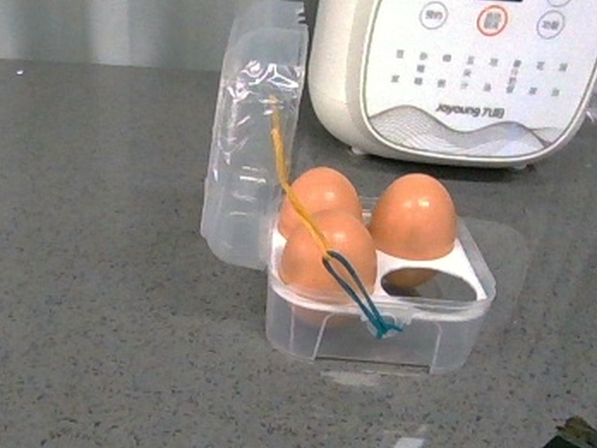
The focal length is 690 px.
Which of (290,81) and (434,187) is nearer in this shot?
(290,81)

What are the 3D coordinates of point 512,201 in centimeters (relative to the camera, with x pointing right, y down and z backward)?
(14.9, -1.4, -51.5)

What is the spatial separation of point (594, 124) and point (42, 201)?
1.730ft

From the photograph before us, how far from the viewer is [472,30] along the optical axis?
18.83 inches

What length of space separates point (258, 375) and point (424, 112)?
0.27 m

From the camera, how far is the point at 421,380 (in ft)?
1.02

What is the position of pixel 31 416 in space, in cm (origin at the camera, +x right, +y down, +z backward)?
(-10.6, 7.6, -25.6)

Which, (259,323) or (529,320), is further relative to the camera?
(529,320)

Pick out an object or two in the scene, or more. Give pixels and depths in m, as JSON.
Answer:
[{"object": "box", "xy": [374, 337], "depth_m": 0.306}]

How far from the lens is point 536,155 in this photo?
51.8 centimetres

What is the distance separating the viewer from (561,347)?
35.2 centimetres

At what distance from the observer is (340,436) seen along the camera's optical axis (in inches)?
10.69

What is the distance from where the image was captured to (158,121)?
596mm

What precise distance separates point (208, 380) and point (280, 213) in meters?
0.09

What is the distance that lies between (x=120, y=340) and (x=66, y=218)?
0.436 ft

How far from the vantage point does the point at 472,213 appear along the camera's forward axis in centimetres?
48.8

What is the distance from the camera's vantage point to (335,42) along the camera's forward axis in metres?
0.52

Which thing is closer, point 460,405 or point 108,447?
point 108,447
